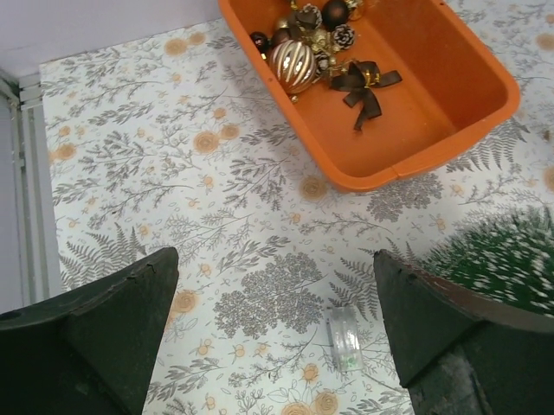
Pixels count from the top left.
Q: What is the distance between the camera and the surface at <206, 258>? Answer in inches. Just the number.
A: 18.5
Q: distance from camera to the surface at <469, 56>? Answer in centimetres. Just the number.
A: 45.5
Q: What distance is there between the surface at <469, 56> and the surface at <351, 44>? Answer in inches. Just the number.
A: 7.3
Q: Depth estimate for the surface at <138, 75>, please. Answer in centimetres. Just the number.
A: 57.1
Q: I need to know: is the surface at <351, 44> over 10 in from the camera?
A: yes
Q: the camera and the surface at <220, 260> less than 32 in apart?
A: yes
